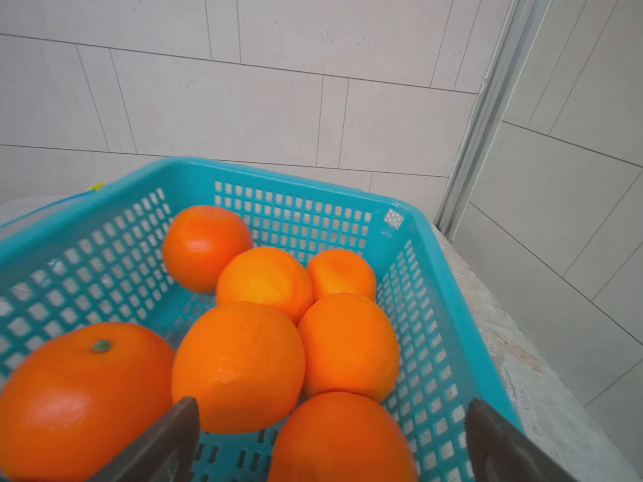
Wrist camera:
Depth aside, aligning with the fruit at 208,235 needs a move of ten centimetres left and zero centimetres up.
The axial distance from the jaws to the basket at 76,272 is nine centimetres.
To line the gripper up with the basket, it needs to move seventeen centimetres left.
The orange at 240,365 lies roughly six centimetres from the fingertips.
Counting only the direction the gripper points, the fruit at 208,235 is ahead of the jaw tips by fourteen centimetres.
